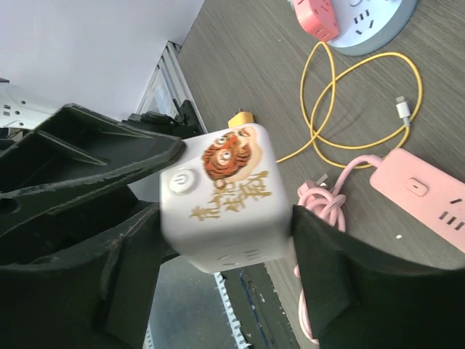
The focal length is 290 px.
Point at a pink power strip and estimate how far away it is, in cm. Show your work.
Pixel: (431, 195)
Endpoints: (415, 217), (446, 175)
Size in pixels = sqrt((446 - 415)^2 + (217 - 175)^2) = 52 px
True size ≈ 4.2 cm
Depth = focal length * true size / size in pixels = 290 * 4.2 / 52 = 23.4 cm
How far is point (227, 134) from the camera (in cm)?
14.1
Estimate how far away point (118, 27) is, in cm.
64.9
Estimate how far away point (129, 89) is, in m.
0.788
